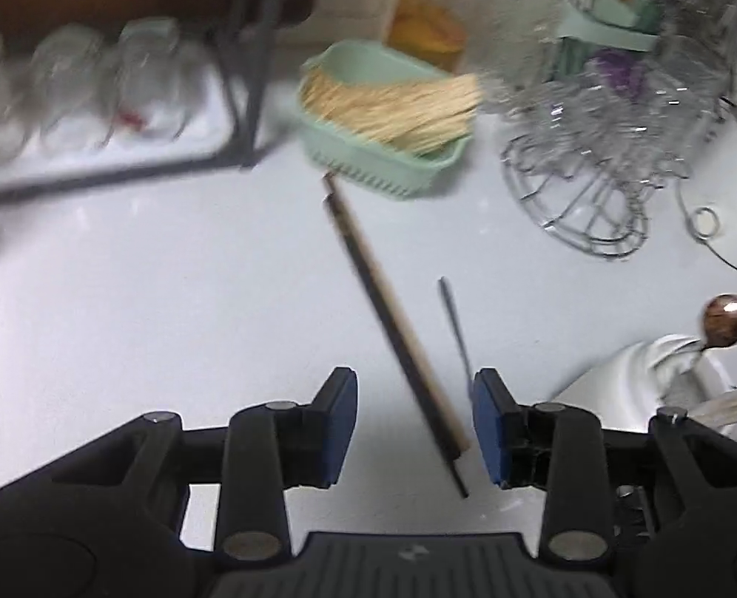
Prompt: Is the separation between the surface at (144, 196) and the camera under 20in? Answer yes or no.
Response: yes

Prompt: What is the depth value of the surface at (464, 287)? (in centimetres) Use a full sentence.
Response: The surface at (464, 287) appears at a camera distance of 42.6cm.

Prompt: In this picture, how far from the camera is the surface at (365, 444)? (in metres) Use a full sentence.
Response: The surface at (365, 444) has a depth from the camera of 0.337m.

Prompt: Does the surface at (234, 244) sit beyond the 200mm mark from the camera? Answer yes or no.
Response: yes

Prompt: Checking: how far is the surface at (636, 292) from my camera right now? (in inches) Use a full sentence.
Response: Along the camera's viewing axis, the surface at (636, 292) is 18.8in out.

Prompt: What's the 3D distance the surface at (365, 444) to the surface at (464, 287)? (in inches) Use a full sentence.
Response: The direct distance between the surface at (365, 444) and the surface at (464, 287) works out to 6.0in.

